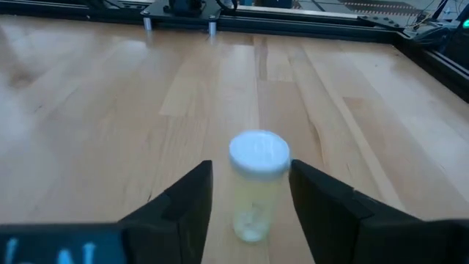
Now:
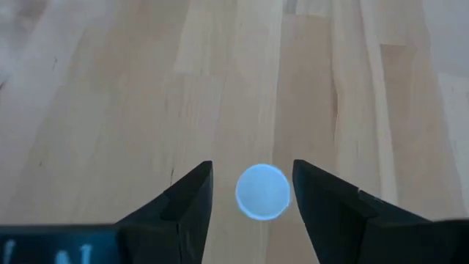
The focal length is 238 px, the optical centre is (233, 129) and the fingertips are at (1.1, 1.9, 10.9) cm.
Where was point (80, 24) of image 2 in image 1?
[73, 83]
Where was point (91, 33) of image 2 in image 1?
[82, 89]
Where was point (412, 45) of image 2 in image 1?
[368, 97]
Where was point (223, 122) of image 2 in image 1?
[208, 151]
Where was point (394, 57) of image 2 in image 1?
[357, 105]
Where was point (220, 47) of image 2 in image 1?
[204, 99]
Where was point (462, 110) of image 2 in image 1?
[430, 138]
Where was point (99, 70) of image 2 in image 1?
[83, 113]
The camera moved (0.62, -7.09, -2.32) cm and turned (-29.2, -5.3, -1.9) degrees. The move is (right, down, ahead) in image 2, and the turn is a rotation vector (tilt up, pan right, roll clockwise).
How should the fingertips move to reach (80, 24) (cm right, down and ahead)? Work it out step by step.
In image 1: (73, 83)
Lens distortion: small
Corrected for the turn = (73, 83) rotated by (29.2, 5.3, 1.9) degrees = (69, -70)
Shift in y = -70 - 24 = -94 px
Pixels from centre = -70 - 129 = -199 px
Depth = (focal length · move down - pixels from centre · move ahead) / shift = (238 · (-7.09) - (-199) · (-2.32)) / (-94) = (-1687.42 - 461.68) / (-94) = -2149.1 / (-94) = 22.9 cm
Right of the camera ≈ -14.9 cm
Down from the camera ≈ -10.3 cm
Offset = (right, down, depth) - fingertips = (-14.9, -10.3, 22.9) - (1.1, 1.9, 10.9) = (-16.0, -12.2, 12.0) cm
Between the fingers? no
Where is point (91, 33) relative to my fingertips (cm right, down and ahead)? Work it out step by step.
In image 1: (82, 89)
Lens distortion: small
Corrected for the turn = (82, 89) rotated by (29.2, 5.3, 1.9) degrees = (81, -61)
Shift in y = -61 - 33 = -94 px
Pixels from centre = -61 - 129 = -190 px
Depth = (focal length · move down - pixels from centre · move ahead) / shift = (238 · (-7.09) - (-190) · (-2.32)) / (-94) = (-1687.42 - 440.8) / (-94) = -2128.22 / (-94) = 22.6 cm
Right of the camera ≈ -13.6 cm
Down from the camera ≈ -9.3 cm
Offset = (right, down, depth) - fingertips = (-13.6, -9.3, 22.6) - (1.1, 1.9, 10.9) = (-14.7, -11.2, 11.7) cm
Between the fingers? no
